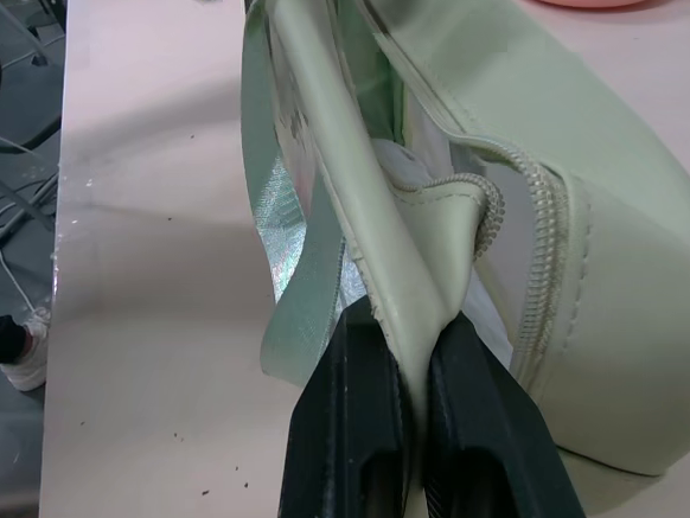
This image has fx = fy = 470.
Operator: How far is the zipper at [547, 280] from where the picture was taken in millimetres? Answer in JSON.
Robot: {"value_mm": 74}
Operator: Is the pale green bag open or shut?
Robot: Open
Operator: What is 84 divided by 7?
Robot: 12
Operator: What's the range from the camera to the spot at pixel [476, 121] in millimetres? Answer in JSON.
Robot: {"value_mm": 105}
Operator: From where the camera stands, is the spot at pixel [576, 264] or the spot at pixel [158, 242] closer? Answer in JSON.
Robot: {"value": "spot at pixel [576, 264]"}
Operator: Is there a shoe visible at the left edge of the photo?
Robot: Yes, a white one
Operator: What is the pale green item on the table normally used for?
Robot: It is used for holding and carrying small belongings.
